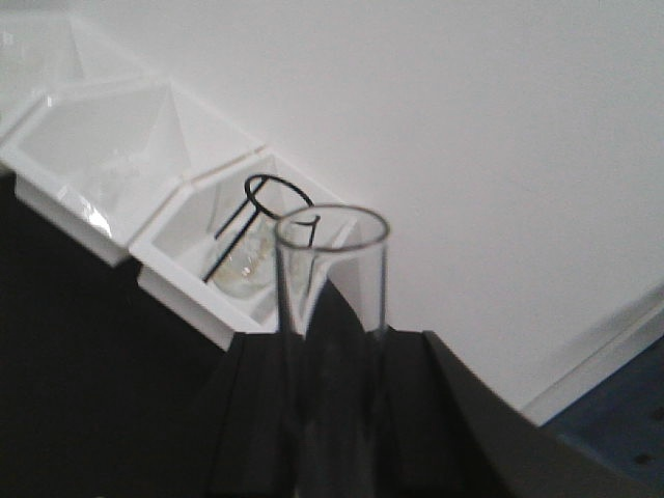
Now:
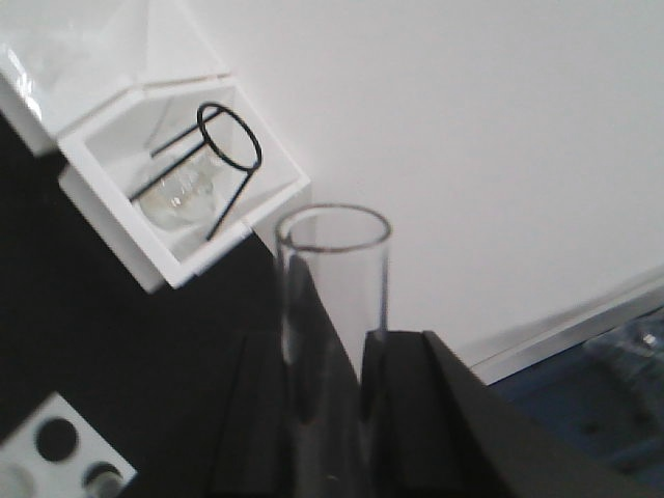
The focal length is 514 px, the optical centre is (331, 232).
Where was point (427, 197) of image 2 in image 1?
[486, 196]
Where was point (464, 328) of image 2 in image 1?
[571, 317]
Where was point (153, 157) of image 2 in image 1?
[216, 238]
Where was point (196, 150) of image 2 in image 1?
[252, 220]
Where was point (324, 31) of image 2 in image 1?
[336, 76]
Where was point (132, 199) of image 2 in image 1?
[206, 280]
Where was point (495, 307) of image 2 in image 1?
[597, 286]
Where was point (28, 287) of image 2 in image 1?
[136, 388]
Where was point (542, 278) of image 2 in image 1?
[636, 241]
